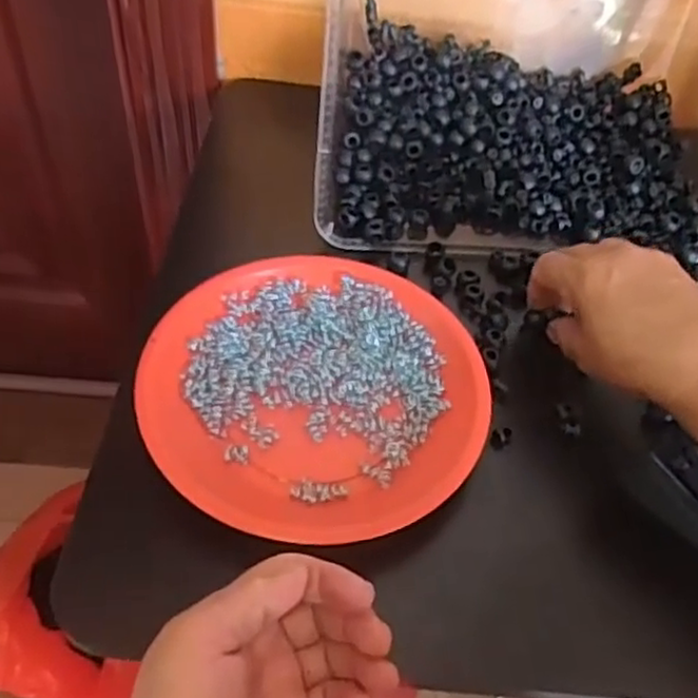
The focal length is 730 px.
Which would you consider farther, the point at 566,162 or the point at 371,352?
the point at 566,162

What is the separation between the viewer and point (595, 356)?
1.332 feet

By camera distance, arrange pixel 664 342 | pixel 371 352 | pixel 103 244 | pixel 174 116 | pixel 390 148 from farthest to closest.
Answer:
1. pixel 103 244
2. pixel 174 116
3. pixel 390 148
4. pixel 371 352
5. pixel 664 342

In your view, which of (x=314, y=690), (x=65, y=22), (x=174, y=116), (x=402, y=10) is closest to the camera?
(x=314, y=690)

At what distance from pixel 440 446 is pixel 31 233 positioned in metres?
0.89

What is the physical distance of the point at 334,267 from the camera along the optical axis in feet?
1.57

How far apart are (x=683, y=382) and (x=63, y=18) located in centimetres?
79.1

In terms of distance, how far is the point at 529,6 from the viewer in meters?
0.57

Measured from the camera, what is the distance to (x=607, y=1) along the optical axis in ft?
1.85

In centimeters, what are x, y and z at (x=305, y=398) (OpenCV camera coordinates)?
(-2.6, 2.9, 43.3)

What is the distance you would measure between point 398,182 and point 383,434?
0.22 m

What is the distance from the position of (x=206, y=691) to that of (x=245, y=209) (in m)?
0.53

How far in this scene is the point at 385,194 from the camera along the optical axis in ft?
1.77

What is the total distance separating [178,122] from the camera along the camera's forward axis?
27.09 inches

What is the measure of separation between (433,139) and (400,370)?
0.694 ft

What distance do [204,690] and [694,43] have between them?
2.063 feet

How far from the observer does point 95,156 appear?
98.1 cm

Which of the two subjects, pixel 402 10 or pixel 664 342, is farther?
pixel 402 10

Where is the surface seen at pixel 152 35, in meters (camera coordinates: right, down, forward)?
(-0.167, -0.266, 0.621)

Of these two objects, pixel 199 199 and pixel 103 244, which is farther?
pixel 103 244

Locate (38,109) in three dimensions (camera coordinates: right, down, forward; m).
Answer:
(-0.379, -0.293, 0.895)

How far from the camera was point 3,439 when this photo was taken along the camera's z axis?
4.294 ft

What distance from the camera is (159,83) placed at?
0.66m
